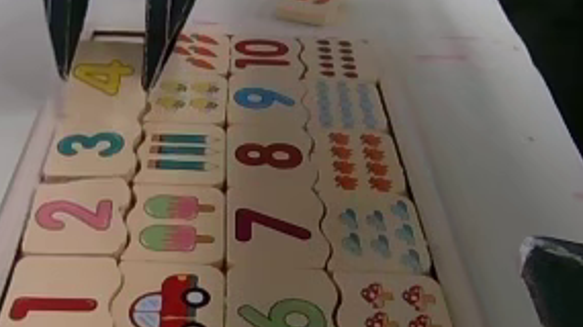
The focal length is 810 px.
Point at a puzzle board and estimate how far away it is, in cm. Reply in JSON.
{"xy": [226, 242], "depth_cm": 22.6}
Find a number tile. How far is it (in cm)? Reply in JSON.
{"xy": [166, 309], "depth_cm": 20.0}
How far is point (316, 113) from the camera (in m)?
0.28
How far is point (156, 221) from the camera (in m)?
0.23
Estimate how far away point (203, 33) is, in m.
0.33
